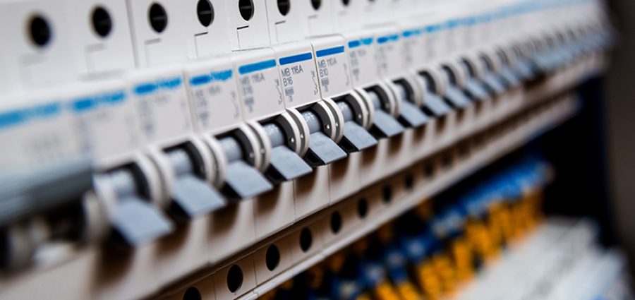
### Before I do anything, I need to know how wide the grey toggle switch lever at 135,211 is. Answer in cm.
1.1 cm

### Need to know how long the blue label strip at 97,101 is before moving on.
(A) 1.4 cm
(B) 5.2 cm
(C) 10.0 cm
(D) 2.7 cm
A

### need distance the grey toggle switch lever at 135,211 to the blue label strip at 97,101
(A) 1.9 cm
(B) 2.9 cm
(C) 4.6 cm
B

